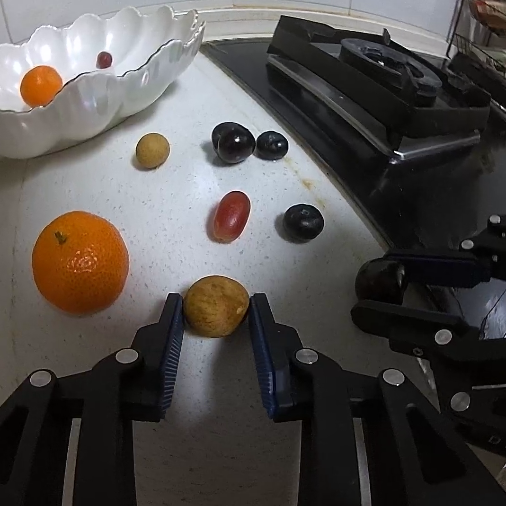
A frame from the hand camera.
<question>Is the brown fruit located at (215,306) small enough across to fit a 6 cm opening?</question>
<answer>yes</answer>
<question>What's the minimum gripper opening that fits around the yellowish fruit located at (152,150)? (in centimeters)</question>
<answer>2.2 cm</answer>
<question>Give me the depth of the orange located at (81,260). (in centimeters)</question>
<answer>10.8 cm</answer>
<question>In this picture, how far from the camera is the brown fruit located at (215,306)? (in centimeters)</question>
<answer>10.8 cm</answer>
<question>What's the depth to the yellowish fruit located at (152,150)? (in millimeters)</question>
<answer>176 mm</answer>
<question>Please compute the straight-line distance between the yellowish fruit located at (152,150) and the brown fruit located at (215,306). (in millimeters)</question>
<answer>111 mm</answer>
